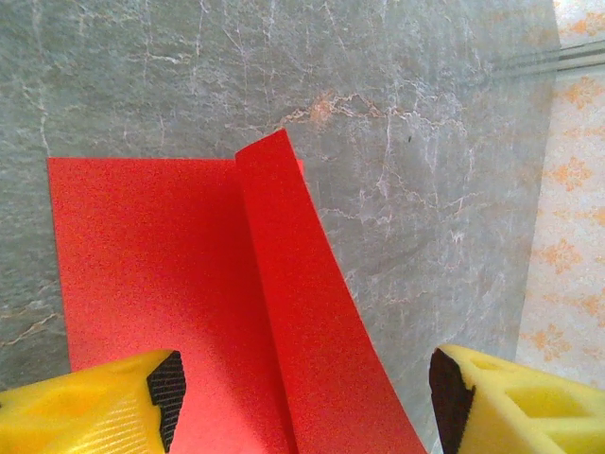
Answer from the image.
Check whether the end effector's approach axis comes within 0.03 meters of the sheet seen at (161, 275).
no
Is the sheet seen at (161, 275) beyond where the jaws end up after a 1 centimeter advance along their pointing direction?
yes
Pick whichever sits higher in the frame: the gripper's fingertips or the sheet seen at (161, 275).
the sheet seen at (161, 275)
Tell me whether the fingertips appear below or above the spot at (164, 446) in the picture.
above
